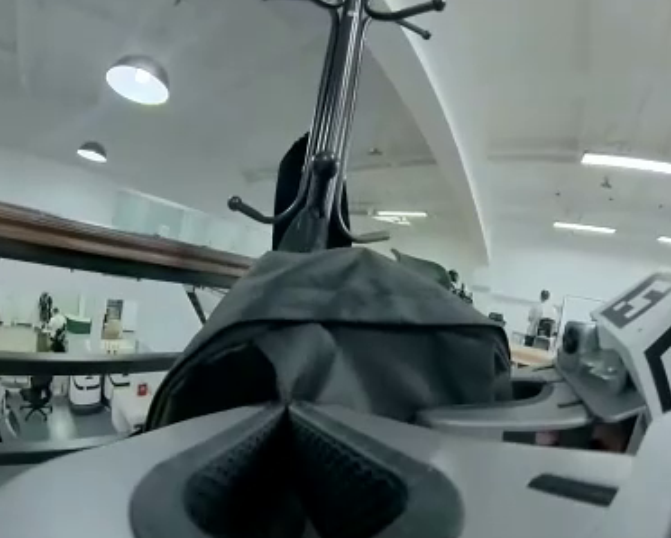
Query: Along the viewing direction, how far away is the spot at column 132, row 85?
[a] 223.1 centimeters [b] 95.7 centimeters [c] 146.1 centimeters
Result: [c] 146.1 centimeters
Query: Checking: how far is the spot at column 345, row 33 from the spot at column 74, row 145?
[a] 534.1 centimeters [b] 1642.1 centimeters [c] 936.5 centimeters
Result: [a] 534.1 centimeters
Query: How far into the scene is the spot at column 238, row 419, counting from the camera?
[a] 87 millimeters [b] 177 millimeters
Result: [a] 87 millimeters
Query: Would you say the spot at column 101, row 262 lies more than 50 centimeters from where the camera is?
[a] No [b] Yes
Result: [a] No
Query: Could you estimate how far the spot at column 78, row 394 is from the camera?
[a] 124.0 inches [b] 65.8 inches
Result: [a] 124.0 inches
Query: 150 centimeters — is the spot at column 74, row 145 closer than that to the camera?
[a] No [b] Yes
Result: [a] No
